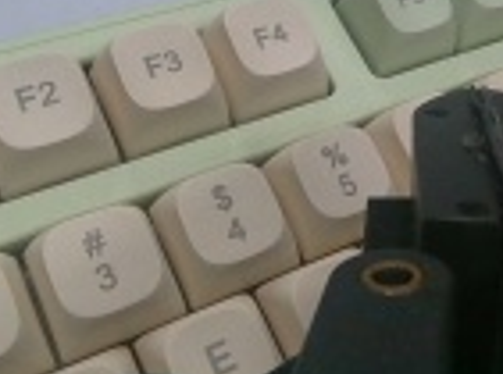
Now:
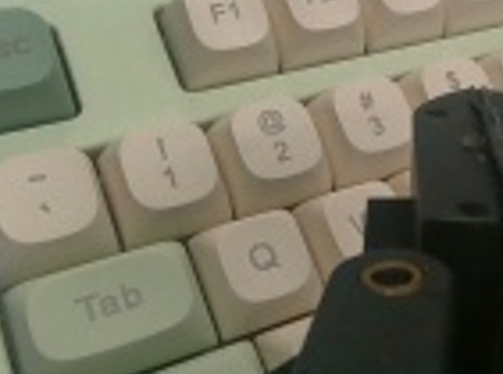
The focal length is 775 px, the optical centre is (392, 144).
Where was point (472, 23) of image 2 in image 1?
[272, 102]
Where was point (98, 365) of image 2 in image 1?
out of view
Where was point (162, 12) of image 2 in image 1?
out of view
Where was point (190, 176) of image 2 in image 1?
out of view
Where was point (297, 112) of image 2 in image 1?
out of view
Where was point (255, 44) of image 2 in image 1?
out of view
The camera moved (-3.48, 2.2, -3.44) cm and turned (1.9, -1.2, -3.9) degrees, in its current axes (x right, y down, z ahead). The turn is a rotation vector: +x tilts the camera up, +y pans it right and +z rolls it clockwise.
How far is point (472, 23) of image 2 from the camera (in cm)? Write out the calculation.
In image 1: (272, 102)
Lens distortion: small
Corrected for the turn = (272, 102) rotated by (-1.9, 1.2, 3.9) degrees = (291, 120)
Disparity in x = 291 - 472 = -181 px
Pixels from centre = 291 - 392 = -101 px
Depth = (focal length × move right - pixels from centre × move ahead) / disparity = (775 × (-3.48) - (-101) × (-3.44)) / (-181) = (-2697 - 347.44) / (-181) = -3044.44 / (-181) = 16.8 cm
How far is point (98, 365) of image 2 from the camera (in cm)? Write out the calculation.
In image 1: out of view, so can't triangulate
Depth by eye ≈ 10.7 cm
